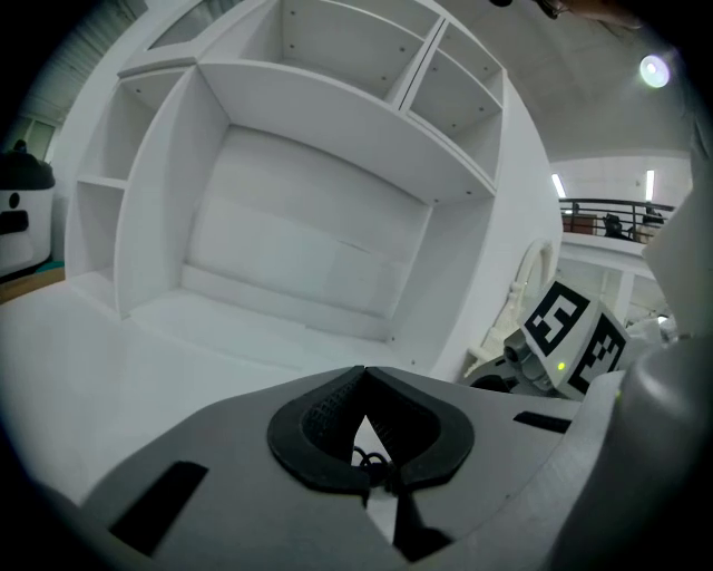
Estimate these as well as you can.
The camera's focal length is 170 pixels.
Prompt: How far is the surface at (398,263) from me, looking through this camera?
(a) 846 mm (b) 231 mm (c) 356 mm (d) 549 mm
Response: d

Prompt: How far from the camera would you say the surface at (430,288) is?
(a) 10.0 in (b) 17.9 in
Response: b

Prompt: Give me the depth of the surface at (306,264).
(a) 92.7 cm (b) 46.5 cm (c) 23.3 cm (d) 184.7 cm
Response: b

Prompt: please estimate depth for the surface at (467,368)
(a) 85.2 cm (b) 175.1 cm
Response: a

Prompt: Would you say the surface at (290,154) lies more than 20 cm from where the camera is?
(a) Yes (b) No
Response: a

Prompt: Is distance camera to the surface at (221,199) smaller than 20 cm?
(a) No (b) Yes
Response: a

